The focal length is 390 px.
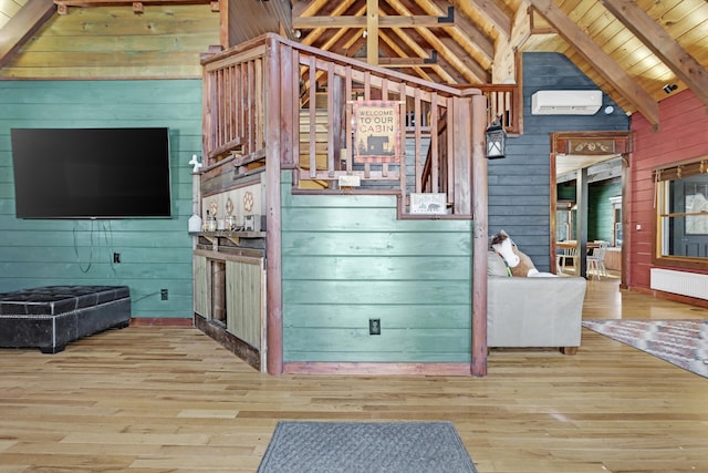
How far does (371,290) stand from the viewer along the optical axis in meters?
2.82

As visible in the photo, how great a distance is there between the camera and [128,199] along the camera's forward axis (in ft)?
13.3

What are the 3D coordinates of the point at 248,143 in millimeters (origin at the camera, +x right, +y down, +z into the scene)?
(-870, -765, 3240)

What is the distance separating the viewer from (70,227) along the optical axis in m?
4.26

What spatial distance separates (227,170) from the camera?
356 centimetres

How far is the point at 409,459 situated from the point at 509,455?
1.51 ft

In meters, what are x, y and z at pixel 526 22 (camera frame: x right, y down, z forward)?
(2.74, -3.40, 6.26)

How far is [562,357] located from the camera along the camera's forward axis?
10.5 ft

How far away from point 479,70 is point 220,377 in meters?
8.44

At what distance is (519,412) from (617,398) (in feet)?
2.39

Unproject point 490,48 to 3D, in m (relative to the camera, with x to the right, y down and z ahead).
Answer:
(2.73, -3.76, 7.88)

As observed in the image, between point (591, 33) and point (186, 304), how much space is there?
6.73 m

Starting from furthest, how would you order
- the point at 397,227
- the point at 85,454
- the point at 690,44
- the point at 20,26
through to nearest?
the point at 690,44, the point at 20,26, the point at 397,227, the point at 85,454

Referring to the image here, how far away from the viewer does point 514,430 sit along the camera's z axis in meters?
2.03

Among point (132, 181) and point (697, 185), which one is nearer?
point (132, 181)

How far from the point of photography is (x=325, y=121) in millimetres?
5414

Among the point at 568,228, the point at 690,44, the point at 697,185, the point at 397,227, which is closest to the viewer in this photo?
the point at 397,227

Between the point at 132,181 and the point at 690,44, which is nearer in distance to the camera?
the point at 132,181

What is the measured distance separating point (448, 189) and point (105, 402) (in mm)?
2609

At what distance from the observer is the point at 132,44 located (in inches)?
167

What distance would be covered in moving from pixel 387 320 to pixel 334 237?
2.32ft

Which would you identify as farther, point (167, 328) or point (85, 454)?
point (167, 328)

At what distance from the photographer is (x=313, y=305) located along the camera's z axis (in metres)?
2.83
